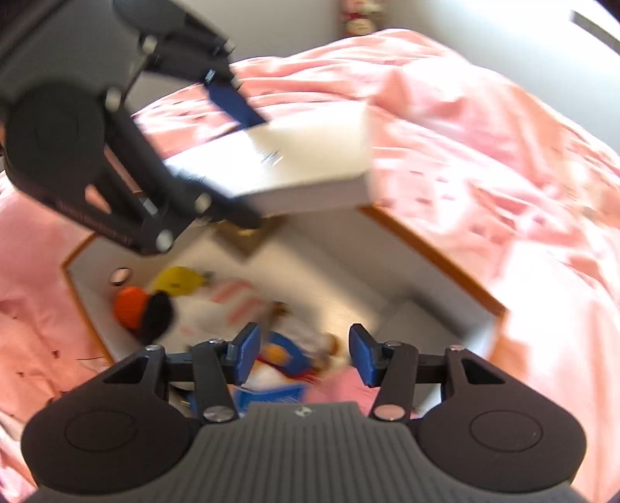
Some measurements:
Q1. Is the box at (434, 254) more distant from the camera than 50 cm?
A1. No.

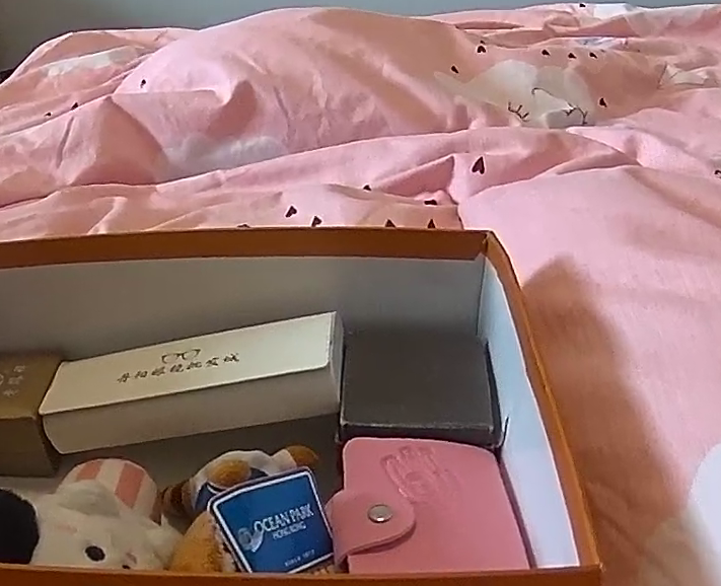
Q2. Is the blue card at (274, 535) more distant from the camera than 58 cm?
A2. No.

